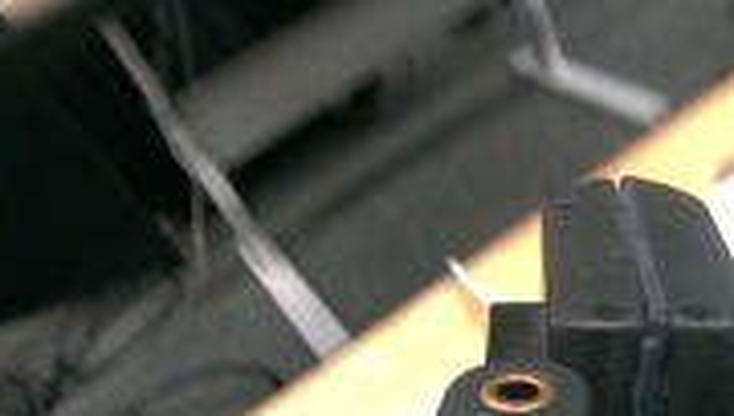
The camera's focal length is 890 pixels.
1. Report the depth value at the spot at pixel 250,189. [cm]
roughly 239.3 cm
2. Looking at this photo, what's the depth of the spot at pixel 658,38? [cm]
roughly 213.9 cm
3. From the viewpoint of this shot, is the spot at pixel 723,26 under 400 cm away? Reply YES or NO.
YES
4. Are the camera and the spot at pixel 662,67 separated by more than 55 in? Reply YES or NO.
YES
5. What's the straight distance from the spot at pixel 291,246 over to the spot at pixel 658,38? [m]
roughly 1.019 m
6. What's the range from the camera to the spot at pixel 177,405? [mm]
roughly 1797 mm
